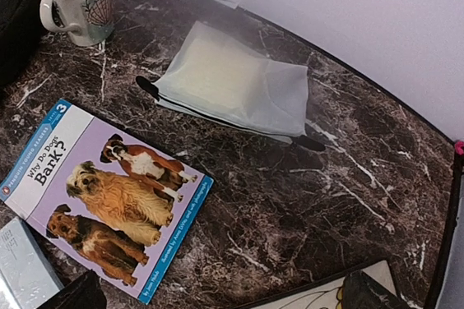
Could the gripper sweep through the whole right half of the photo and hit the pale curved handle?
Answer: No.
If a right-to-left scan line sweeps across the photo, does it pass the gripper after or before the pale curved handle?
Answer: Before.
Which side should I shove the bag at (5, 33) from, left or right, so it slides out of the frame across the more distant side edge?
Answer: Left.
